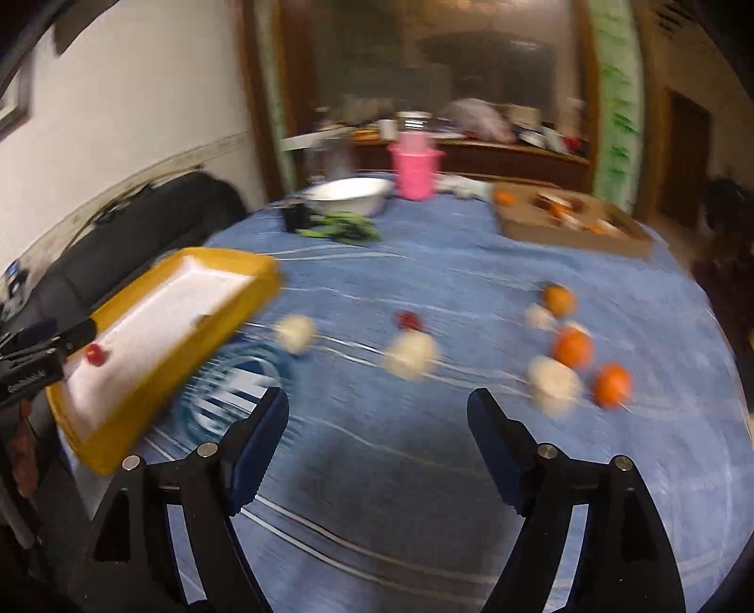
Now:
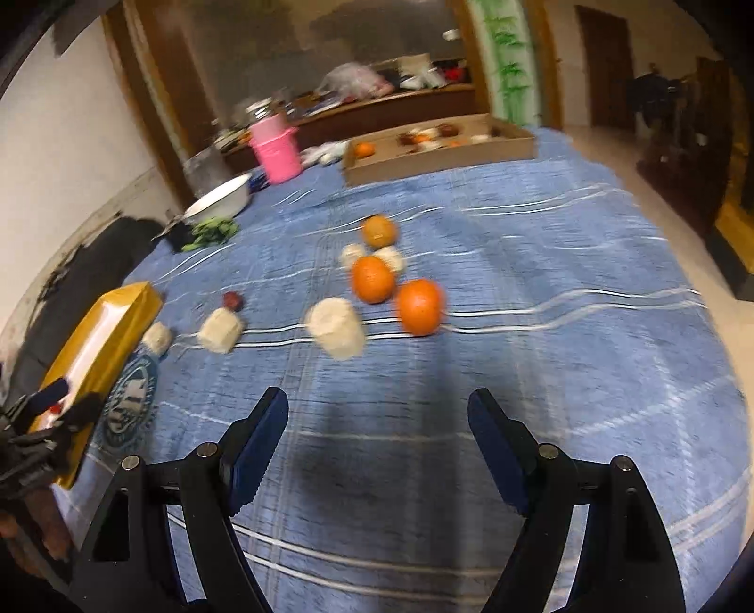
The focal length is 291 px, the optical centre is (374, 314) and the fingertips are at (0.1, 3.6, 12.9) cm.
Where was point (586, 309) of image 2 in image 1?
[694, 411]
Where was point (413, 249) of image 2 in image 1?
[589, 328]
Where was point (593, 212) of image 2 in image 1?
[695, 332]
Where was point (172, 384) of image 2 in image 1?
[329, 398]
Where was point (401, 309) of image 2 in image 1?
[601, 386]
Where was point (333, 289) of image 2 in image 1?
[528, 347]
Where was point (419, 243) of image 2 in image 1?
[592, 324]
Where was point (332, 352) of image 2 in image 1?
[552, 412]
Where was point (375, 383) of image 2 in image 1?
[579, 444]
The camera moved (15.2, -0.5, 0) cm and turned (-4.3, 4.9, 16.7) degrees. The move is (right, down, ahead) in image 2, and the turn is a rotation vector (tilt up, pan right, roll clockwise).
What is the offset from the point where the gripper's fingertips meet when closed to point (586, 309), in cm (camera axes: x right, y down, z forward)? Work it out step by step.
Match in image 1: (694, 411)
Lens distortion: too large to triangulate
Depth ~ 15.1 cm
Right of the camera ~ 13.7 cm
Down from the camera ~ -0.3 cm
Offset = (right, down, depth) - fingertips = (13.7, -0.3, 15.1) - (0.1, 3.6, 12.9) = (13.6, -3.9, 2.2) cm
Would closing now pinch that exact spot? no
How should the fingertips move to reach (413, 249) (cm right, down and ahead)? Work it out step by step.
Match in image 1: (589, 328)
Lens distortion: too large to triangulate
Depth ~ 25.6 cm
Right of the camera ~ 3.5 cm
Down from the camera ~ -5.9 cm
Offset = (right, down, depth) - fingertips = (3.5, -5.9, 25.6) - (0.1, 3.6, 12.9) = (3.4, -9.5, 12.7) cm
Would closing now pinch that exact spot? no
